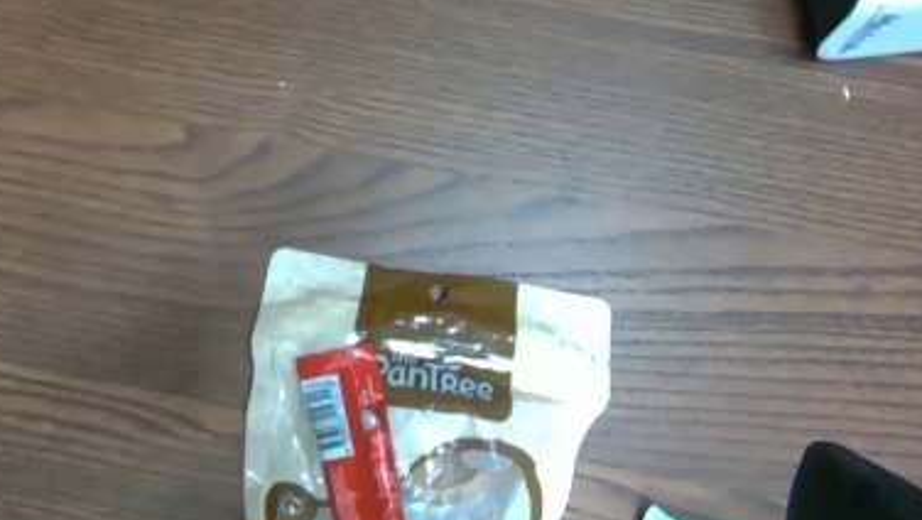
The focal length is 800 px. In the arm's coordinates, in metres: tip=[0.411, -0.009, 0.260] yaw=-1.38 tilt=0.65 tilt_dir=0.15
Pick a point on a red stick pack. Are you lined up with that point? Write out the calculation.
Red stick pack: at (342, 376)
Where the gripper would land if lowered vertically: (338, 402)
Gap right in the image ≈ 0.001 m
Gap up in the image ≈ 0.010 m
Image right, in the arm's axes = (cos(yaw), sin(yaw)) = (cos(-1.38), sin(-1.38)) = (0.190, -0.982)
Image up, in the arm's axes = (-sin(yaw), cos(yaw)) = (0.982, 0.190)
Move = gap right * image right + gap up * image up = 0.001 * (0.190, -0.982) + 0.010 * (0.982, 0.190) = (0.010, 0.001) m
Target = tip + move = (0.411, -0.009) + (0.010, 0.001) = (0.421, -0.008) m
Distance to move = sqrt(0.010^2 + 0.001^2) = 0.010 m
Lined up (within 0.02 m)? 0.010 < 0.02, so yes
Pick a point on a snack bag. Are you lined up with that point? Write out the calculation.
Snack bag: at (494, 347)
Where the gripper would land if lowered vertically: (338, 402)
Gap right in the image ≈ 0.067 m
Gap up in the image ≈ 0.023 m
Image right, in the arm's axes = (cos(yaw), sin(yaw)) = (cos(-1.38), sin(-1.38)) = (0.190, -0.982)
Image up, in the arm's axes = (-sin(yaw), cos(yaw)) = (0.982, 0.190)
Move = gap right * image right + gap up * image up = 0.067 * (0.190, -0.982) + 0.023 * (0.982, 0.190) = (0.035, -0.061) m
Target = tip + move = (0.411, -0.009) + (0.035, -0.061) = (0.446, -0.070) m
Distance to move = sqrt(0.035^2 + (-0.061)^2) = 0.070 m
Lined up (within 0.02 m)? 0.070 >= 0.02, so no
